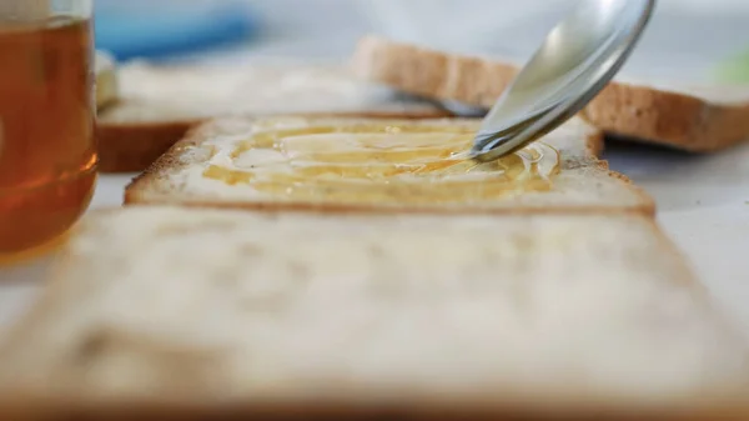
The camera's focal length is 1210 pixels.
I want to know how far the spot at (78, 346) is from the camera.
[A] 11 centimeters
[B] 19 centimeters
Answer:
B
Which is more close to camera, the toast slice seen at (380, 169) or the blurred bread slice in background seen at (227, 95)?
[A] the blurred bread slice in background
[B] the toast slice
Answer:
B
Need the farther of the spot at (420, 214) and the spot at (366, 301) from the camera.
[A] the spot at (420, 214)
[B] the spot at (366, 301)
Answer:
A
